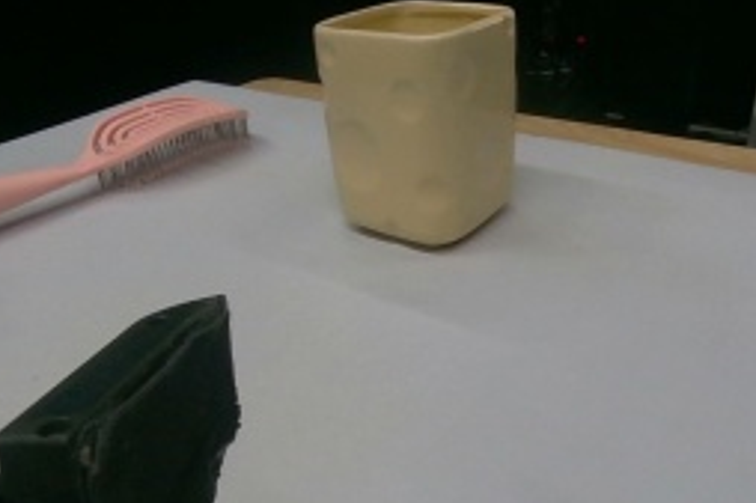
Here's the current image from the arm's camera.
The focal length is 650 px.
est. distance the brush seen at <63, 174> to the cup seen at <421, 120>	25.7 cm
nearer to lens (the cup seen at <421, 120> / the brush seen at <63, 174>)	the cup
object width the cup seen at <421, 120>	10.1 cm
